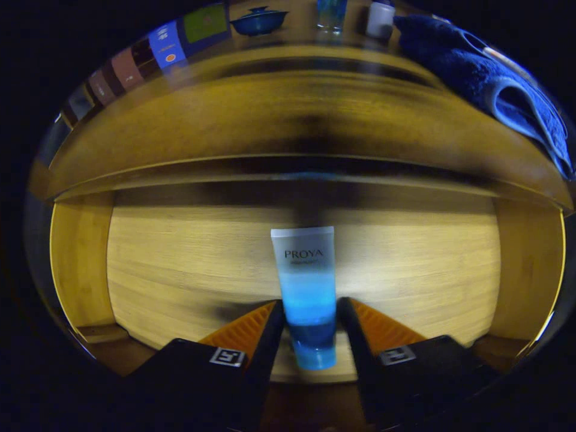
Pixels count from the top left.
How far does point (348,227) lie from the point of view of this shot?
(A) 10.0 centimetres
(B) 4.1 centimetres
(C) 6.4 centimetres
(D) 15.7 centimetres
D
What's farther from the viewpoint: the white-and-blue tube at pixel (306,282) or the open wooden drawer at pixel (176,276)?
(A) the open wooden drawer
(B) the white-and-blue tube
A
Find out if point (375,248) is farther than 6 centimetres from the camera
(A) Yes
(B) No
A
